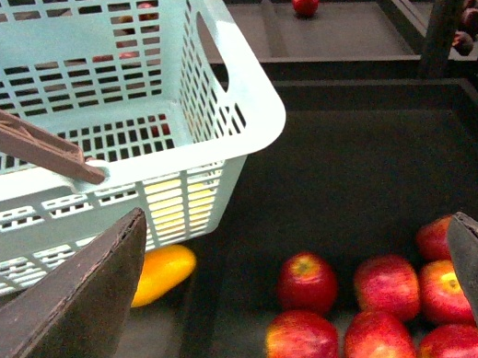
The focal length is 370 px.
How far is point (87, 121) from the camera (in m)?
0.46
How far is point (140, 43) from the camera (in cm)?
43.3
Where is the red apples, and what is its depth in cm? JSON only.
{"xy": [385, 284], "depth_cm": 42.0}
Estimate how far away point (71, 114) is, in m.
0.46
